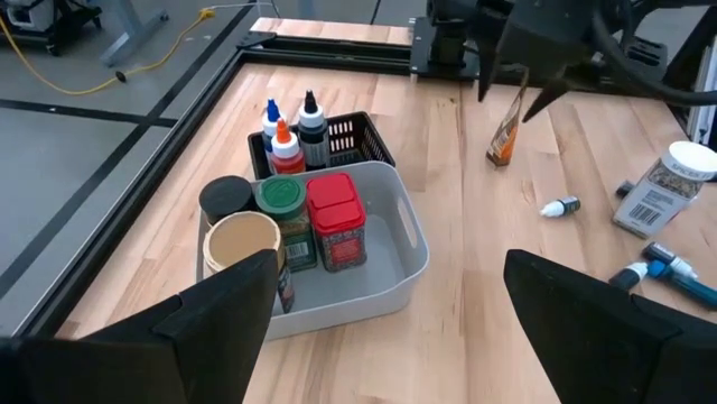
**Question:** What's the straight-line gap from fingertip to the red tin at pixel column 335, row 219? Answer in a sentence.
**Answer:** The distance separating the red tin at pixel column 335, row 219 from the fingertips is 0.220 metres.

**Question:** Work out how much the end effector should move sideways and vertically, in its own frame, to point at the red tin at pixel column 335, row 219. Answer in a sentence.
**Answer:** The sideways and vertical offset from the gripper's axis to the red tin at pixel column 335, row 219 is 0.034 metres left and 0.068 metres down.

